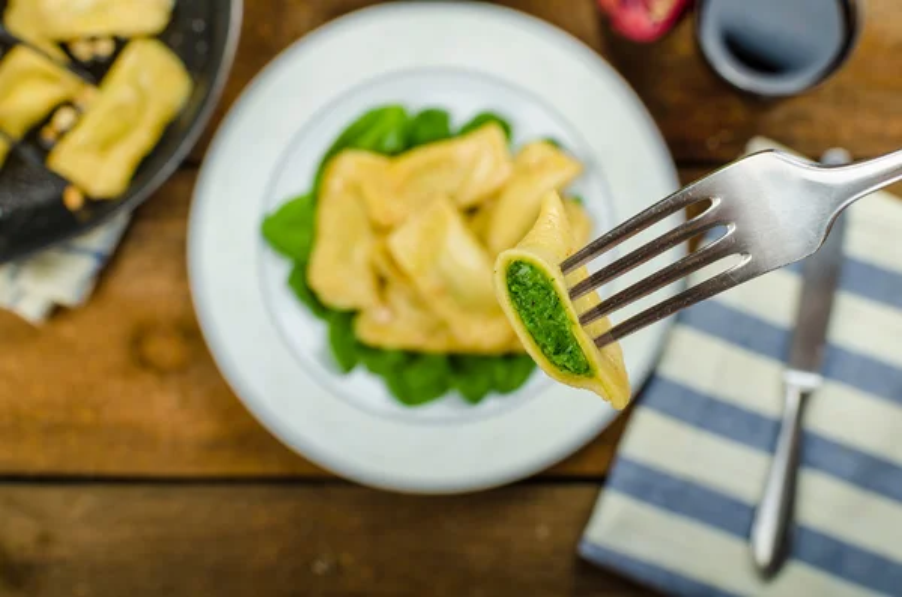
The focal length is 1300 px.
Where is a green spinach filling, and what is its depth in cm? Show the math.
Pixel: (546, 318)
Edges: (514, 262), (579, 375)
Apparent span = √((579 - 514)² + (375 - 262)²) = 130 px
True span ≈ 3.2 cm
Distance = focal length × true span / apparent span = 1300 × 3.2 / 130 = 32.0 cm
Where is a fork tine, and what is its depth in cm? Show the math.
Pixel: (680, 303)
Edges: (596, 343), (753, 268)
Apparent span = √((753 - 596)² + (343 - 268)²) = 174 px
True span ≈ 4.0 cm
Distance = focal length × true span / apparent span = 1300 × 4.0 / 174 = 29.9 cm
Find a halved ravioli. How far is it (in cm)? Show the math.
Pixel: (556, 310)
Edges: (526, 235), (617, 408)
Apparent span = √((617 - 526)² + (408 - 235)²) = 195 px
True span ≈ 4.7 cm
Distance = focal length × true span / apparent span = 1300 × 4.7 / 195 = 31.3 cm
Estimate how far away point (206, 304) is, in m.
0.436
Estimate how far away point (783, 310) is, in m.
0.444
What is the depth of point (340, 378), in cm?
44.3
